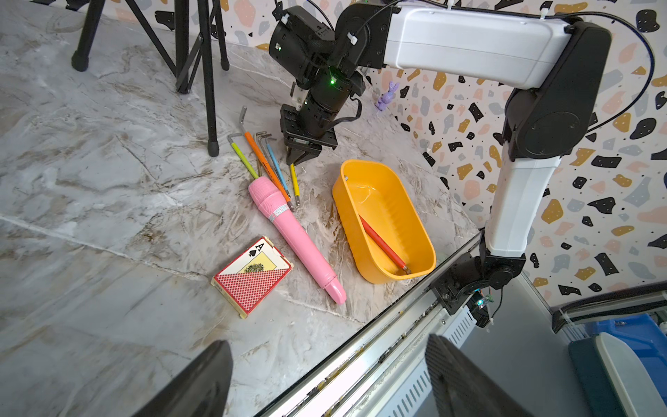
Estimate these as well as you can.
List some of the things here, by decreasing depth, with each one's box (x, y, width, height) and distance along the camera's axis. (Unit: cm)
purple bunny figurine: [376, 82, 24, 29], 79.9 cm
yellow plastic bin: [332, 160, 104, 124], 55.9 cm
black tripod: [71, 0, 159, 157], 38.3 cm
pink microphone: [249, 177, 97, 127], 36.6 cm
playing card box: [211, 236, 82, 82], 31.0 cm

